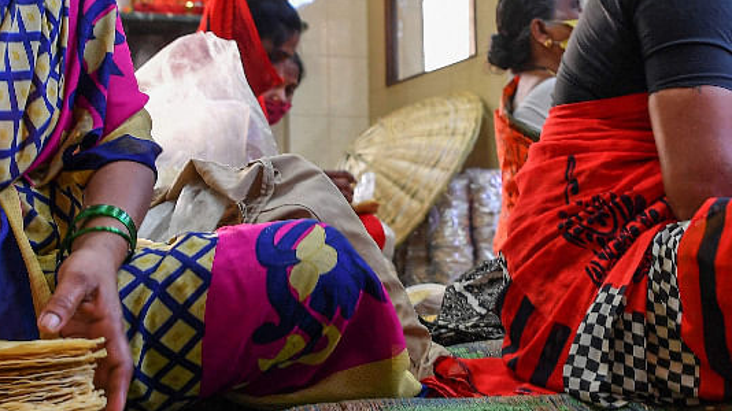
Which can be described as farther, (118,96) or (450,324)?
(450,324)

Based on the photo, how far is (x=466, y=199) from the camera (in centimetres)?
552

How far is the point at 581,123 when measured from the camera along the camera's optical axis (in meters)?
2.03

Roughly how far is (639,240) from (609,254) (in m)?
0.08

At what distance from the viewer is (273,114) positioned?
3.98 metres

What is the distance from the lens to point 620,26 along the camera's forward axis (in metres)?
1.95

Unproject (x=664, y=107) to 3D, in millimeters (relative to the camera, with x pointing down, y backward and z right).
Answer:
(-161, -1818, 492)

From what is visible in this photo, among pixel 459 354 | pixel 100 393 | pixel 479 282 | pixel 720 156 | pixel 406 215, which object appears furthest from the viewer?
pixel 406 215

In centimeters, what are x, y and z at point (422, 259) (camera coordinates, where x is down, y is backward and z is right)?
(26, -544, 28)

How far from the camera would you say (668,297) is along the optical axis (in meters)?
1.76

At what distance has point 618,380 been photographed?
1.82m

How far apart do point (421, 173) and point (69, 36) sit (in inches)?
155

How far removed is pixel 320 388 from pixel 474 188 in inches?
145

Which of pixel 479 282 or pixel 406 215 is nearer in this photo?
pixel 479 282

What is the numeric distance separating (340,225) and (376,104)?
17.7ft

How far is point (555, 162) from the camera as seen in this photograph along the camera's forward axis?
206 cm

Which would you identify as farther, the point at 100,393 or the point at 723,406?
the point at 723,406

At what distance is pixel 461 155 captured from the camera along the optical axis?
5.46 metres

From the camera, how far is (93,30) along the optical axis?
176 cm

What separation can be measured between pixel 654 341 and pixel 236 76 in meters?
1.98

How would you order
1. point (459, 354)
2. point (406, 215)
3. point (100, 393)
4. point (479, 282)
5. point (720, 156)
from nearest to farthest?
point (100, 393) → point (720, 156) → point (459, 354) → point (479, 282) → point (406, 215)

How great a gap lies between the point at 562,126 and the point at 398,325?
48cm

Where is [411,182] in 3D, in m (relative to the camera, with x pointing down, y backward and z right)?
(-0.11, -5.58, 0.23)
